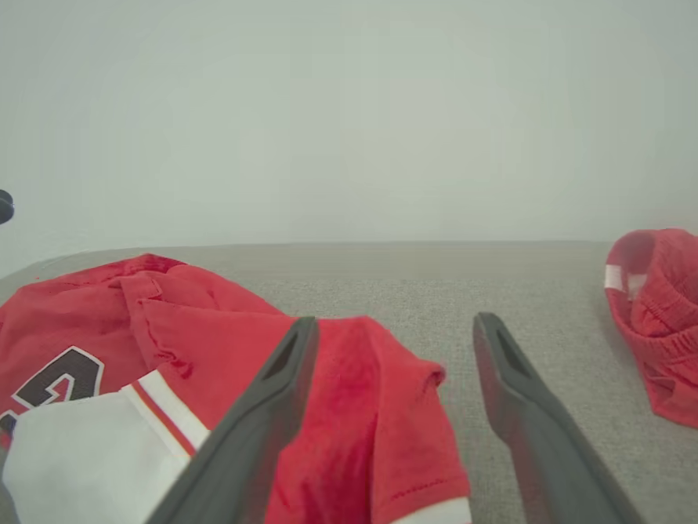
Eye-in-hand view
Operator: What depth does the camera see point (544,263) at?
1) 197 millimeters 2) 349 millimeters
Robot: 2
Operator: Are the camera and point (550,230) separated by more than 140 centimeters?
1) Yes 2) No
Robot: 2
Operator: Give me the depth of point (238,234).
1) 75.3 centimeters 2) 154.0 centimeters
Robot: 1
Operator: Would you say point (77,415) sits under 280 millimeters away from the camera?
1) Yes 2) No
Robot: 1
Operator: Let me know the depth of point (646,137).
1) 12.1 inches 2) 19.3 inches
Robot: 2
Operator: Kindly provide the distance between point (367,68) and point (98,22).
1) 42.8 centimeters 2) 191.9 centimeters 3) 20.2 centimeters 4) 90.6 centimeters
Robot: 1
